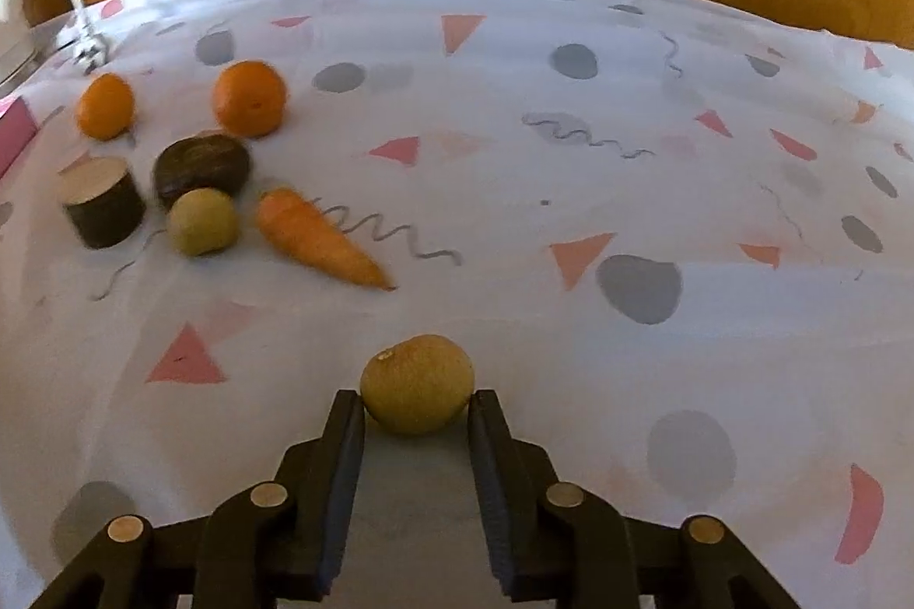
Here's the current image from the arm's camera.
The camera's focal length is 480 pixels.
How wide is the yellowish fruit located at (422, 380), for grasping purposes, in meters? ~0.028 m.
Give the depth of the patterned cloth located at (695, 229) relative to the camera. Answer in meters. ~0.169 m.
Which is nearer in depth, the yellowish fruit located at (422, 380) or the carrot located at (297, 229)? The yellowish fruit.
